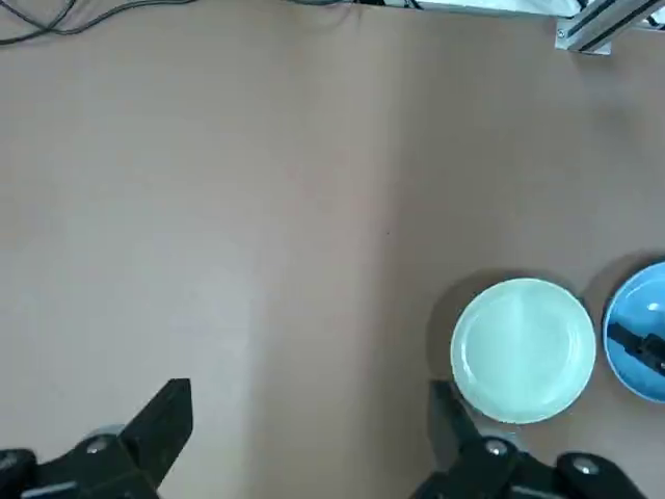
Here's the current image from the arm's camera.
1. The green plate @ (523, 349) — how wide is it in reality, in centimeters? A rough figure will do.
20cm
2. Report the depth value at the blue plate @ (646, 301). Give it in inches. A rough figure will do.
22in
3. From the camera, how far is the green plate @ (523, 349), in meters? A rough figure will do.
0.55m
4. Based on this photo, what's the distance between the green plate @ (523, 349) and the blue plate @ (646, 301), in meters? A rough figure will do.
0.19m
